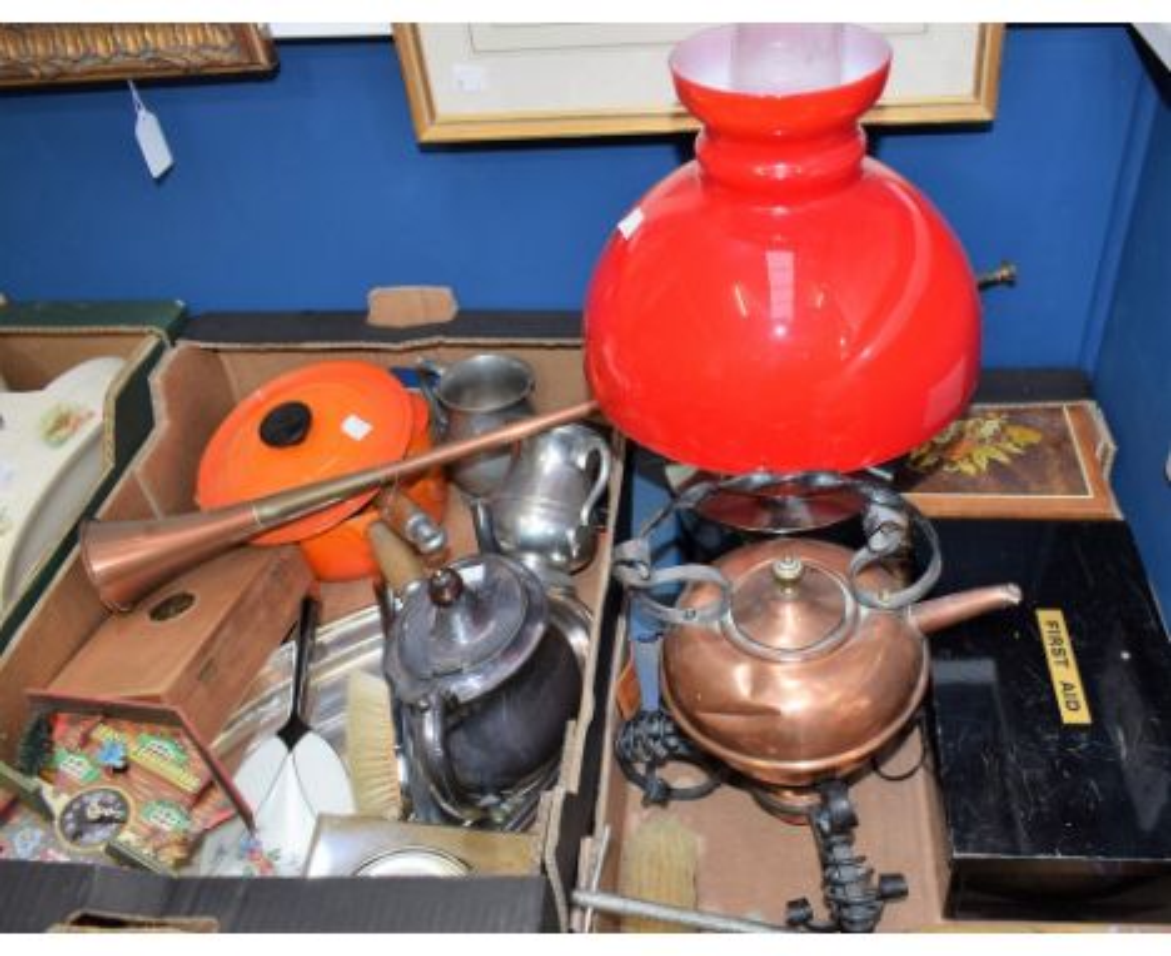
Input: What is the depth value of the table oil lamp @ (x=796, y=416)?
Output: 0.99 metres
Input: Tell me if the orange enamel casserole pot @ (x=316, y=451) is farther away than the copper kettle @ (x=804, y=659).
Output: Yes
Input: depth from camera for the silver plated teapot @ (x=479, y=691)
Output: 1.24 metres
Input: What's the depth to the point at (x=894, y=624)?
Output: 1.20 metres
